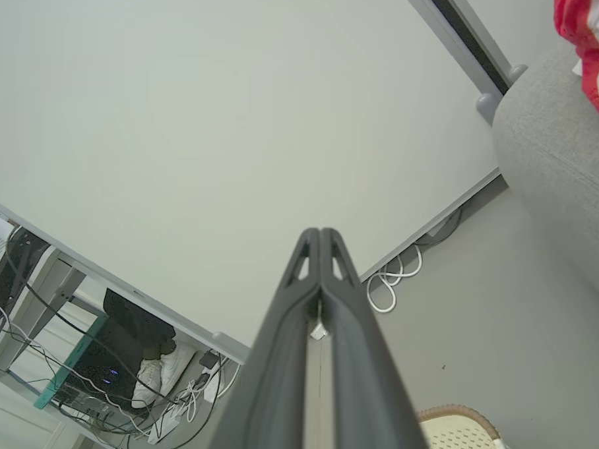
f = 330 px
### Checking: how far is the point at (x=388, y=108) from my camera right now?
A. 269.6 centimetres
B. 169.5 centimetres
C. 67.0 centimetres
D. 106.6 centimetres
C.

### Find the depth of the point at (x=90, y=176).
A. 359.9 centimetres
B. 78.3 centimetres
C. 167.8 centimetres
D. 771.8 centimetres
B.

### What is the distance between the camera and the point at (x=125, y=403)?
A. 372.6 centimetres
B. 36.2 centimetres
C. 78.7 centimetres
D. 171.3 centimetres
D.

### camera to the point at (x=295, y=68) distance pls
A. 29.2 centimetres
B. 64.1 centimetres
B.

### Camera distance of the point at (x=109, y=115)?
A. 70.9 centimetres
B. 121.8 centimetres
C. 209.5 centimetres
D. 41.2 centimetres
A.

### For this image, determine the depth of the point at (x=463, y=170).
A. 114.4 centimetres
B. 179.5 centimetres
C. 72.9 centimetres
C.

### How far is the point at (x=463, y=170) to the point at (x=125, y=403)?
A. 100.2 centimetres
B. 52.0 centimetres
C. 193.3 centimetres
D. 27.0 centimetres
C.

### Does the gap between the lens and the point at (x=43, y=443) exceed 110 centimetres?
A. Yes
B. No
A.

